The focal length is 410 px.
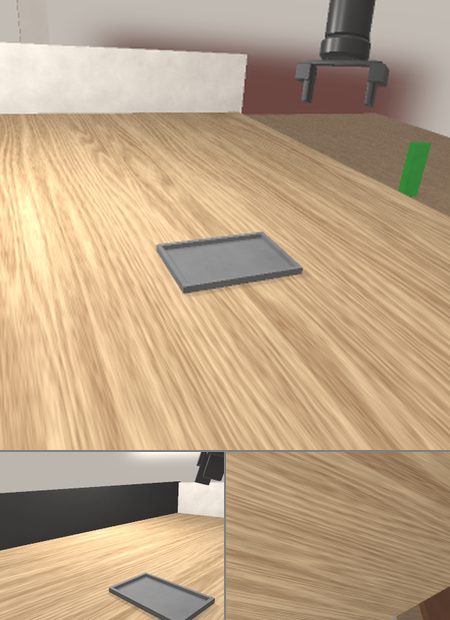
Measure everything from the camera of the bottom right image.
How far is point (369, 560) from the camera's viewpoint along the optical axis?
2.058 feet

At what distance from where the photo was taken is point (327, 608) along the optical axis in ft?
2.456

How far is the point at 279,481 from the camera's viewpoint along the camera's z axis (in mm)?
454

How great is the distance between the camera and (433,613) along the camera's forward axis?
2.232 meters

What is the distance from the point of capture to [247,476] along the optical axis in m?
0.440

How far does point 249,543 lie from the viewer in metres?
0.541

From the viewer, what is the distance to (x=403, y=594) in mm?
747

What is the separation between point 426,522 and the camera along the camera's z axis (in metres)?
0.569
